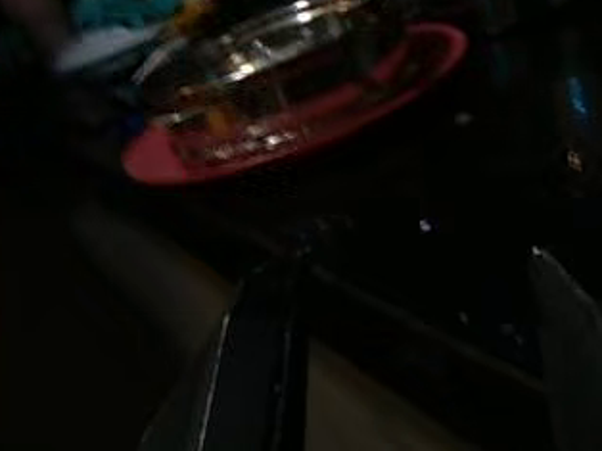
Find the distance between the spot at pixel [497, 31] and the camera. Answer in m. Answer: Its depth is about 0.490m.
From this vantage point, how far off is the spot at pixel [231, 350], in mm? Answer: Its depth is about 84mm.
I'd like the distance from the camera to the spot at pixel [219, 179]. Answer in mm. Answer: It's roughly 422mm from the lens.
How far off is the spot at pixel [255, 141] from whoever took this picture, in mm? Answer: Roughly 398mm from the viewpoint.
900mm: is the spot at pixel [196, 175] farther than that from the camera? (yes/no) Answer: no
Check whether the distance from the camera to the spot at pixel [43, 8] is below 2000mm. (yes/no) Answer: yes
